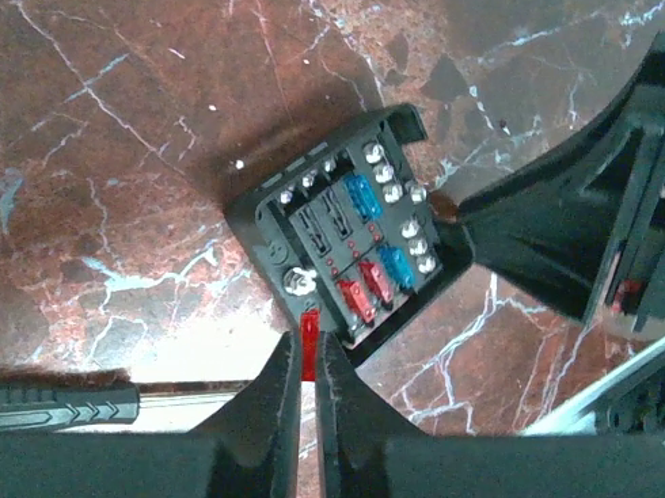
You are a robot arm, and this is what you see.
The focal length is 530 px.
Operator: How much distance separates the camera from the spot at x=80, y=230? In centimeters, please. Roughly is fine. Format: JSON
Robot: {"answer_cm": 19}
Operator: What is the depth value of the spot at x=432, y=35? In centimeters, please. Roughly is fine. Format: JSON
Robot: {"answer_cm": 27}
Operator: Taking depth into account, what's the distance between the spot at x=337, y=151 and the spot at x=80, y=230? In centimeters, please. Roughly is fine. Format: JSON
Robot: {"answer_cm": 10}
Operator: The spot at x=432, y=35 to the spot at x=618, y=228, how far? In centimeters, please. Roughly is fine. Format: JSON
Robot: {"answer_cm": 13}
